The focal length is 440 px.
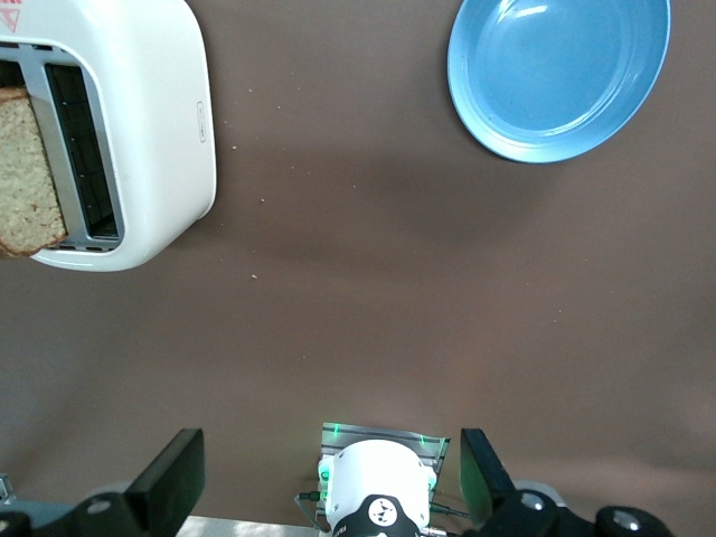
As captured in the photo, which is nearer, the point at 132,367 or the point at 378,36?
the point at 378,36

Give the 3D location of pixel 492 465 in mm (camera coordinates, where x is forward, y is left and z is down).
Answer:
(121, -37, 54)

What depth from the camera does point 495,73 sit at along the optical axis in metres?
0.423

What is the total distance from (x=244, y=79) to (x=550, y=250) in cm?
39.2

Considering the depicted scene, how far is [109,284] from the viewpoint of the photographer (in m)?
0.558

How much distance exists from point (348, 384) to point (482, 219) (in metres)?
0.298

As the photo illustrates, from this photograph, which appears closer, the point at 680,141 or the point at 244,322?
the point at 680,141

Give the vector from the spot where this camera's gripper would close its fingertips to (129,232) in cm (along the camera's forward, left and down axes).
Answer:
(17.7, 17.4, -9.5)

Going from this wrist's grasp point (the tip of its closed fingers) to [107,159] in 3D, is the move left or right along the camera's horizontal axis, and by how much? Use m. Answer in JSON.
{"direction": "left", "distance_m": 0.178}

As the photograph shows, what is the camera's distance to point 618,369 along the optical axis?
0.592 metres

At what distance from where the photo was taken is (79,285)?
560 millimetres

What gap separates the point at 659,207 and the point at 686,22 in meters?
0.183

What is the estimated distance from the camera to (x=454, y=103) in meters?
0.422

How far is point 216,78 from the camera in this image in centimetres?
44.0

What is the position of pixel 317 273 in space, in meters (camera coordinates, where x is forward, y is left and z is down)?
(0.541, 0.056, 0.001)

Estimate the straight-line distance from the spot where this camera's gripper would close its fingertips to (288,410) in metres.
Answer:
0.515

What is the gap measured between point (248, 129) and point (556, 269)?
0.393m

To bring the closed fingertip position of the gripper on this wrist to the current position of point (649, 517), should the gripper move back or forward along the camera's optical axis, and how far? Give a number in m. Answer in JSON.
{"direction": "back", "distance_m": 0.070}

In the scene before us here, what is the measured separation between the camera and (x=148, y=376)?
0.628 m

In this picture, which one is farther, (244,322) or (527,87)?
(244,322)

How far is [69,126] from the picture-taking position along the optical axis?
12.85 inches

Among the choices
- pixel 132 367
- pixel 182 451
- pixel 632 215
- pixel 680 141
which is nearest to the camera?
pixel 182 451

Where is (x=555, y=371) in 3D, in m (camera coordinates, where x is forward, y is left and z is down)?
(0.598, -0.268, 0.137)

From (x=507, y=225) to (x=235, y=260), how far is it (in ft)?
1.079

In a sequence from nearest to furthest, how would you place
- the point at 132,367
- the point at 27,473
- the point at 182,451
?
1. the point at 182,451
2. the point at 132,367
3. the point at 27,473

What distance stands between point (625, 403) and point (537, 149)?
0.413 metres

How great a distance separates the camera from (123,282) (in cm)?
55.6
